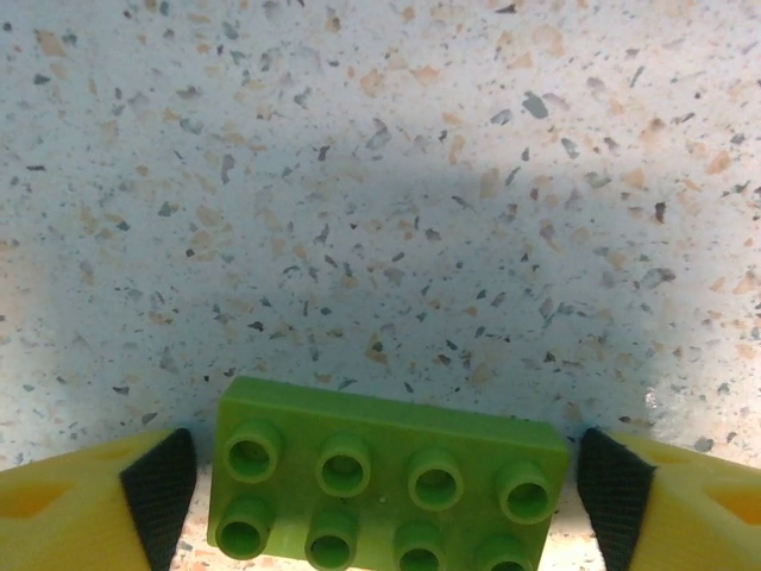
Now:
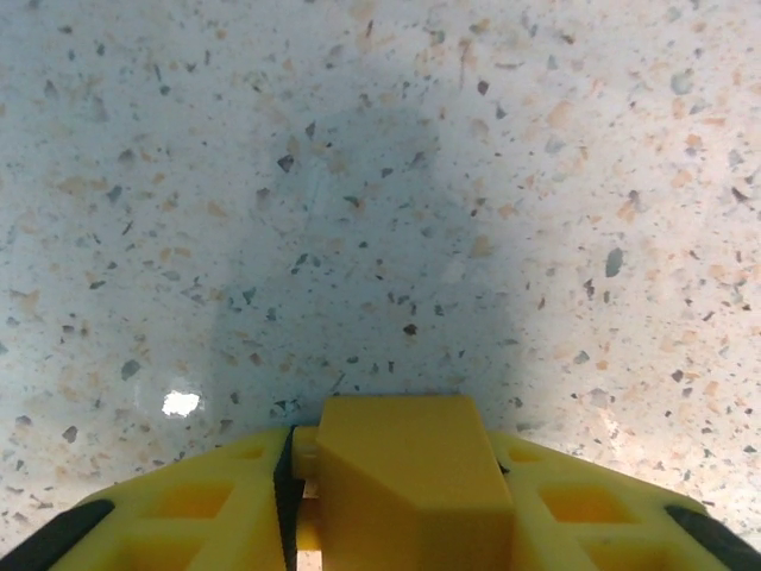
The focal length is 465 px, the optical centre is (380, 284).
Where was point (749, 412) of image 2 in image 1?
[4, 25]
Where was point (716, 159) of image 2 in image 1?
out of view
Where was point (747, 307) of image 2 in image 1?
out of view
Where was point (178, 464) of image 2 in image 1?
on the gripper
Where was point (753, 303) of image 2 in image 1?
out of view
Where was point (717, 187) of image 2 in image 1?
out of view
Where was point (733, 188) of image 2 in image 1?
out of view
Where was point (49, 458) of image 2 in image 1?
out of view
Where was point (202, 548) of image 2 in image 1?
on the gripper
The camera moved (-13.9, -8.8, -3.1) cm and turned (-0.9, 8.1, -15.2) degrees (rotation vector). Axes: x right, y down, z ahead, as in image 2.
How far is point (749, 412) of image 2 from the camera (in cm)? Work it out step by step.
Same point in image 1: (4, 25)
Lens distortion: small
Without the rotation = (4, 25) rotated by (0.9, -8.1, 15.2) degrees = (-25, -130)
Parallax in x = -25 - 749 = -774 px
Pixels from centre = -25 - 380 = -405 px
Depth = (focal length * move right - pixels from centre * move ahead) / parallax = (465 * (-13.9) - (-405) * (-3.1)) / (-774) = (-6463.5 - 1255.5) / (-774) = -7719 / (-774) = 10.0 cm
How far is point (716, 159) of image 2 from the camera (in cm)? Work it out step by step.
Same point in image 1: out of view, so can't triangulate
Depth by eye ≈ 8.5 cm
